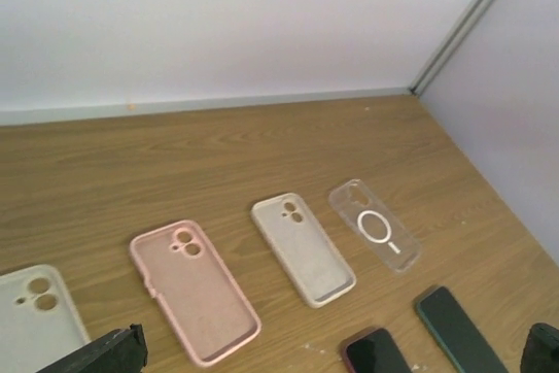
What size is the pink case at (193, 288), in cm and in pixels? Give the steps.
Real span ≈ 15.3 cm
Edges: (156, 229), (233, 351)
Apparent span = √((233 - 156)² + (351 - 229)²) = 144 px
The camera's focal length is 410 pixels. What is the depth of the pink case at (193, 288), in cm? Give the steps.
Depth = focal length · real span / apparent span = 410 · 15.3 / 144 = 43.6 cm
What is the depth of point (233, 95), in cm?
63.7
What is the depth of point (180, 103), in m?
0.577
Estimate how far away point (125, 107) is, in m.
0.529
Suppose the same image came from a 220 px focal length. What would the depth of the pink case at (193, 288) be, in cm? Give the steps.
Depth = focal length · real span / apparent span = 220 · 15.3 / 144 = 23.4 cm
